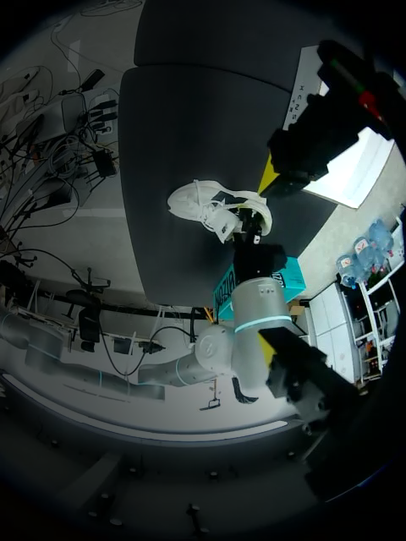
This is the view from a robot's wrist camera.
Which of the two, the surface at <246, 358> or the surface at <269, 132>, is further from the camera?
the surface at <269, 132>
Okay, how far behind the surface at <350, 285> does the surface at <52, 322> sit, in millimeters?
567 millimeters
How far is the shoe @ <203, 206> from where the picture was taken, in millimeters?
429 millimeters
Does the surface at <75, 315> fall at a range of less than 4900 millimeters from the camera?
yes
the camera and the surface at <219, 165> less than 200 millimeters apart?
no
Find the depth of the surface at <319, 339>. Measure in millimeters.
2580 millimeters
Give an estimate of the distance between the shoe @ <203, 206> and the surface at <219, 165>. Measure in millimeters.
119 millimeters
